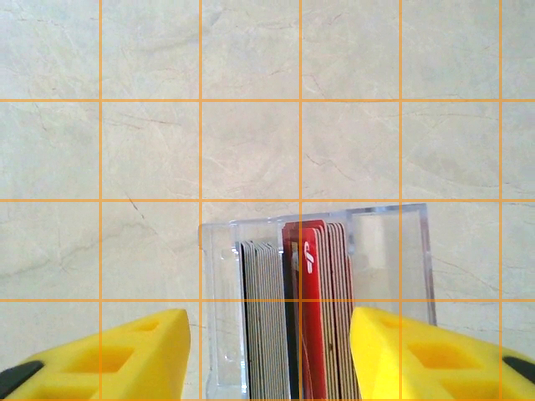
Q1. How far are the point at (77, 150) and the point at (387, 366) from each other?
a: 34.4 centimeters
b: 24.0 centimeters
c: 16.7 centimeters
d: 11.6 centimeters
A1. b

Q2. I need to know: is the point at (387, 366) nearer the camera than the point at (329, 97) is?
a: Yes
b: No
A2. a

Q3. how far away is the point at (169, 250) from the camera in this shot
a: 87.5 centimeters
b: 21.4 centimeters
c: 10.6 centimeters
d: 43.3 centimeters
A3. b

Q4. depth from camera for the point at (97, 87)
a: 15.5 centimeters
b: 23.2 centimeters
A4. b

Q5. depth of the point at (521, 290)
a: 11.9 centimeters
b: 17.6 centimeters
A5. b

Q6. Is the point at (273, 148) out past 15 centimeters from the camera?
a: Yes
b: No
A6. a

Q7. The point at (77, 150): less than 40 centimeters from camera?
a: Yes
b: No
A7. a

